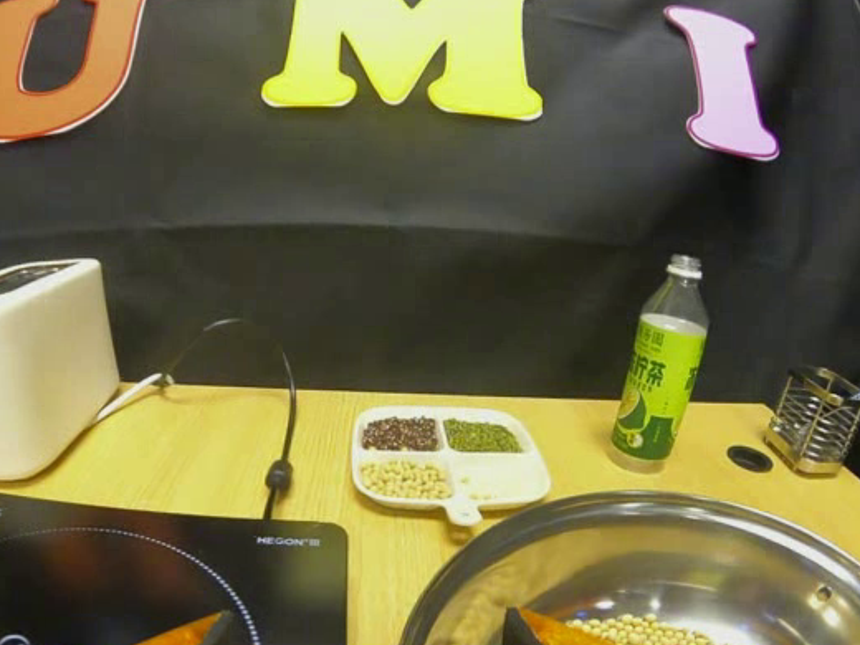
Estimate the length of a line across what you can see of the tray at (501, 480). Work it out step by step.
Physical size ~ 14.3 cm
Edge pixels: (351, 459), (548, 472)
Apparent size = sqrt((548 - 351)**2 + (472 - 459)**2) = 197 px
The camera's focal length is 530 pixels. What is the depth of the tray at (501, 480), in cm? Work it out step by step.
Depth = focal length * physical size / apparent size = 530 * 14.3 / 197 = 38.5 cm
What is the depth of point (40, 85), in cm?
44.3
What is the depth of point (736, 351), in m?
0.587
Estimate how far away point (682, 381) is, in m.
0.347
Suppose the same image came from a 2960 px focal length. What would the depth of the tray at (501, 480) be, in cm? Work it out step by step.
Depth = focal length * physical size / apparent size = 2960 * 14.3 / 197 = 214.9 cm
